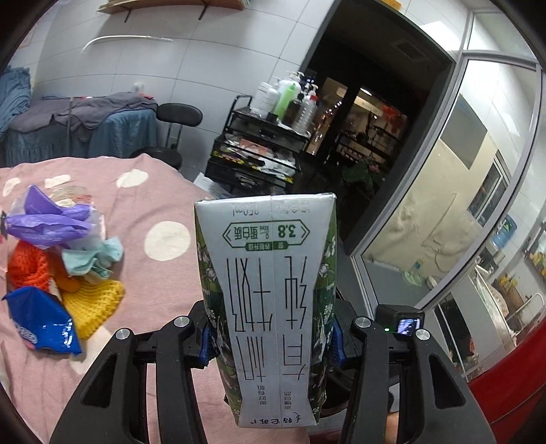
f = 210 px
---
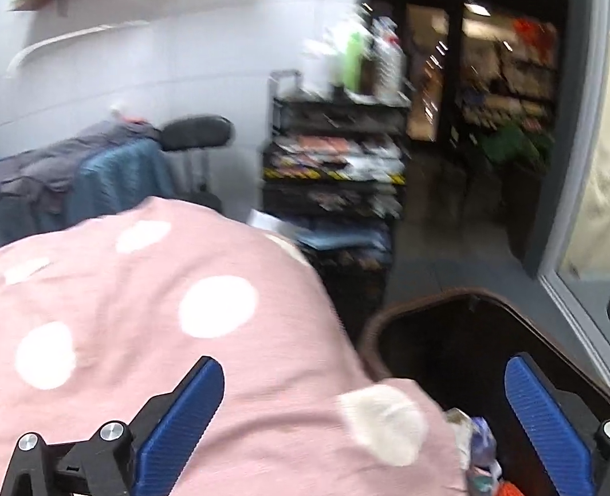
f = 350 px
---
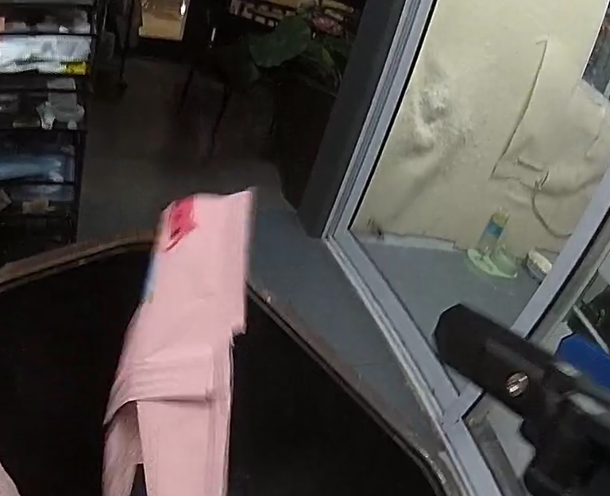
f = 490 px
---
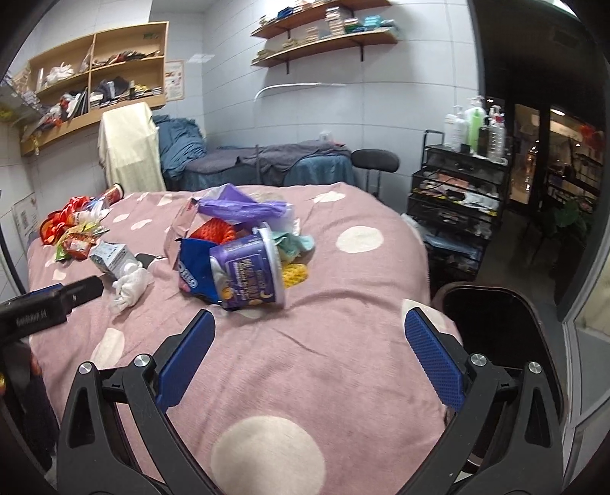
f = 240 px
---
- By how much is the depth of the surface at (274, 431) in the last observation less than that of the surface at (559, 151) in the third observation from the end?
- 1.142m
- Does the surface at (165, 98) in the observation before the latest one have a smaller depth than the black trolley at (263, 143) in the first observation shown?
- no
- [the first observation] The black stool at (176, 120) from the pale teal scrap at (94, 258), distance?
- 1.179m
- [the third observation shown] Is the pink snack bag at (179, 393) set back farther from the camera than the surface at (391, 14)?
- no
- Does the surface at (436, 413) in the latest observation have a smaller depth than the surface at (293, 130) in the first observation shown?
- yes
